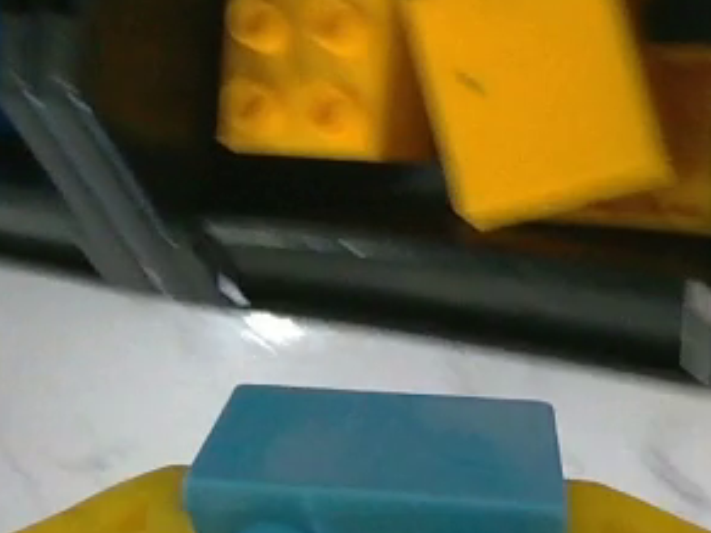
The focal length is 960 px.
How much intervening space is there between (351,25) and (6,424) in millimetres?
160

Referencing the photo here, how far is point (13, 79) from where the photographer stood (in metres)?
0.159

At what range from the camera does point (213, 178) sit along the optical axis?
18.8 cm

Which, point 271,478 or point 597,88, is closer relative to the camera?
point 271,478

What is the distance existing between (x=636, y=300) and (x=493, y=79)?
1.65 inches

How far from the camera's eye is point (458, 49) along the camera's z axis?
0.487ft

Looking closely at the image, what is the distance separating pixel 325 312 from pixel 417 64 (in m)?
0.051

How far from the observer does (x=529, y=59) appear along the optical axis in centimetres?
14.4

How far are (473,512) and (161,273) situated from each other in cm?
12.9

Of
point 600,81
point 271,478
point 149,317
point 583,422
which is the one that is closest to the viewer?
point 271,478

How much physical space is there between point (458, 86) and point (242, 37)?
1.99 inches

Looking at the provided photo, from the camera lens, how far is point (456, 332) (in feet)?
0.585

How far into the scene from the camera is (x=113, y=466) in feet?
0.828

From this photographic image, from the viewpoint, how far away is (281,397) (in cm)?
9.2

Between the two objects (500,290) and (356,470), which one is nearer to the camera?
(356,470)

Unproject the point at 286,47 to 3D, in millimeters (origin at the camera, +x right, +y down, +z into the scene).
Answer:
(-13, -41, 177)

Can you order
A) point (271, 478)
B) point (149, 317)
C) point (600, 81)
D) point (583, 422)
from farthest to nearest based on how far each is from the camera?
point (149, 317), point (583, 422), point (600, 81), point (271, 478)

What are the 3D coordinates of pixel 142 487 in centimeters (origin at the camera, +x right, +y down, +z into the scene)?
(-1.9, 2.0, 8.8)

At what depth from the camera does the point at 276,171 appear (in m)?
0.190

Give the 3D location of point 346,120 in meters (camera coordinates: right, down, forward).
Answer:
(-0.002, -0.027, 0.173)

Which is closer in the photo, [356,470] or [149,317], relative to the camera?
[356,470]

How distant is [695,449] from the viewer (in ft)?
0.637
